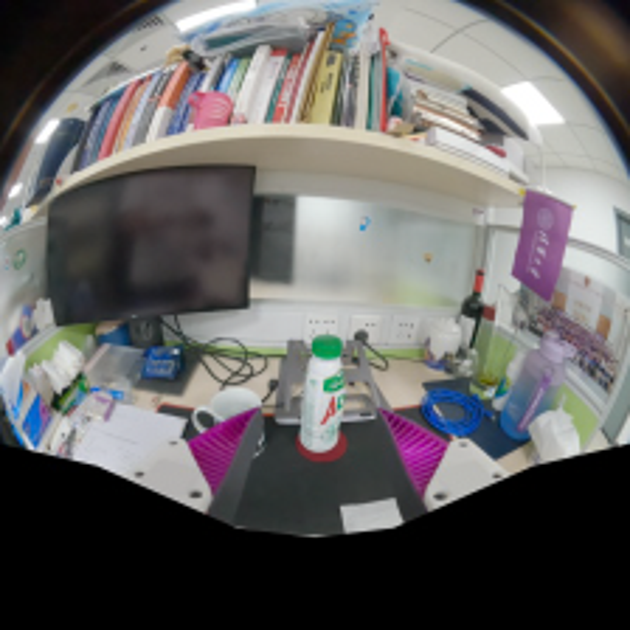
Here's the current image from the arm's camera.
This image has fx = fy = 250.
Please work out how wide the white bottle located at (x=324, y=392) is. Answer in centimeters. Number only.

5.4

Pick the nearer of the dark monitor located at (x=164, y=240) and the dark bottle located at (x=471, y=307).

dark monitor

Report the depth value at the white bottle located at (x=324, y=392). Answer in centimeters. Number only.

31.8

